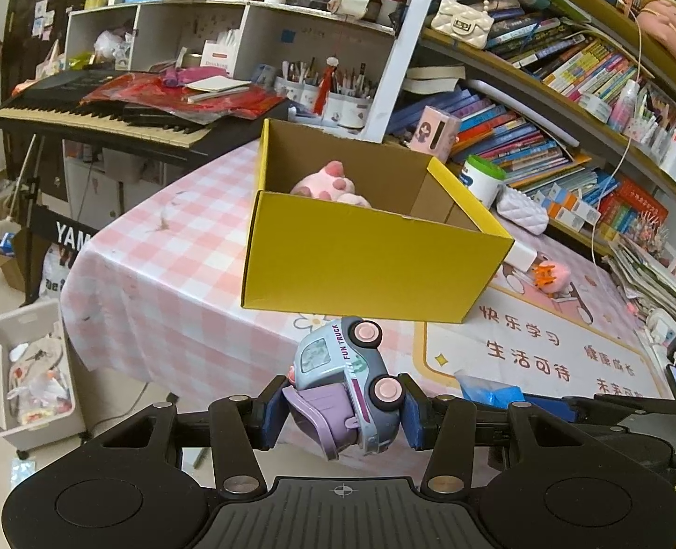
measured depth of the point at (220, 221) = 41.0 centimetres
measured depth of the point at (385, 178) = 48.2 centimetres
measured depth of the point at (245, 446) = 7.3 centimetres
